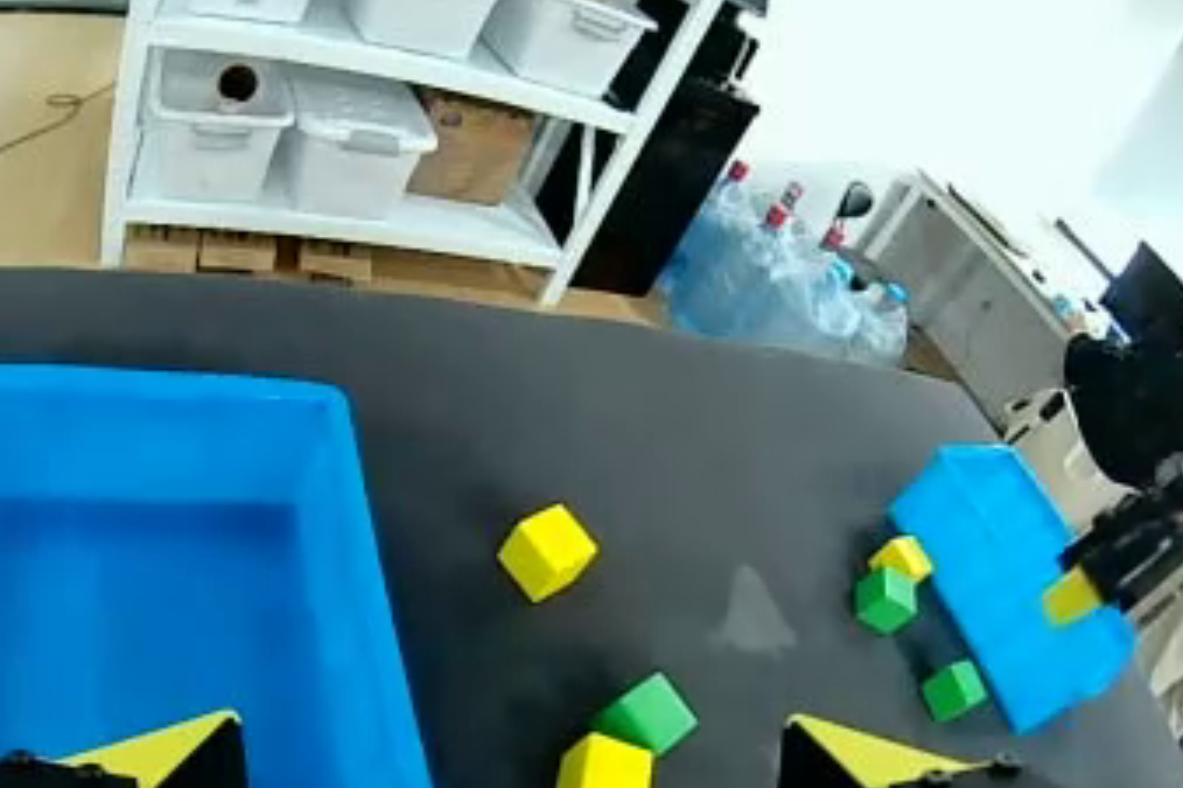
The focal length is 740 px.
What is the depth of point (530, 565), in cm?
34.5
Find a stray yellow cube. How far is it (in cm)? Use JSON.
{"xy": [551, 548], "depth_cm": 34.1}
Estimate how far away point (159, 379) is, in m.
0.263
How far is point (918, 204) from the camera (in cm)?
271.5
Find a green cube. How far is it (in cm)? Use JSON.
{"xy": [652, 719], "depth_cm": 29.6}
